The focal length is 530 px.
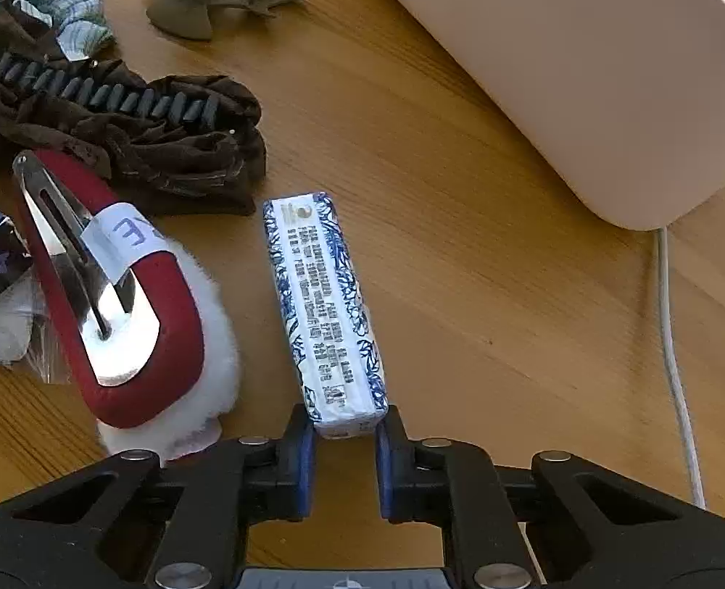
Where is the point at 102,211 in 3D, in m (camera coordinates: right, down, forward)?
(-0.079, -0.026, 0.154)

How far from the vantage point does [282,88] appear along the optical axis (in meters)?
0.228

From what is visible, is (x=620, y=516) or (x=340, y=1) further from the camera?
(x=340, y=1)

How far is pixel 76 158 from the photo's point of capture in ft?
0.551

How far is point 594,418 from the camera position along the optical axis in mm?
191

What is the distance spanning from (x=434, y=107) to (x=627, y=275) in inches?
4.37

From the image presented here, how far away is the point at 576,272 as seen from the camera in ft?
0.695

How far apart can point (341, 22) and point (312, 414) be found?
204mm

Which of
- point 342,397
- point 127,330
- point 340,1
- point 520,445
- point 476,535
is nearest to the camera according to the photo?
point 476,535

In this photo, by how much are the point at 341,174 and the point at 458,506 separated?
6.32 inches

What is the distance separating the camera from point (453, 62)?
245mm

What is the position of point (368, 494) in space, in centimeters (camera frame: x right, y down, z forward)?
(0.2, 6.5, 17.2)

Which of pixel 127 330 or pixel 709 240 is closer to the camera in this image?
pixel 127 330

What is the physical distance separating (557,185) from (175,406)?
0.177m

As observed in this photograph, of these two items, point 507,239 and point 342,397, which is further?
point 507,239

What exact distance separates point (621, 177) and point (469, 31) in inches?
3.41

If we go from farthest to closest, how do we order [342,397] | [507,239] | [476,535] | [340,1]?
[340,1] > [507,239] > [342,397] > [476,535]

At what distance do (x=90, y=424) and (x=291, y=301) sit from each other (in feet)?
0.310

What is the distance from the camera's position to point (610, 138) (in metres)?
0.176

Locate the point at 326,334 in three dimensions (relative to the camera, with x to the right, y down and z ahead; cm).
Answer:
(-0.8, 0.9, 12.6)

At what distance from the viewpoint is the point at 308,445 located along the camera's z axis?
4.23 inches

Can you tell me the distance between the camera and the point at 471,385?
0.190m

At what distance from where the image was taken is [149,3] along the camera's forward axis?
241 millimetres
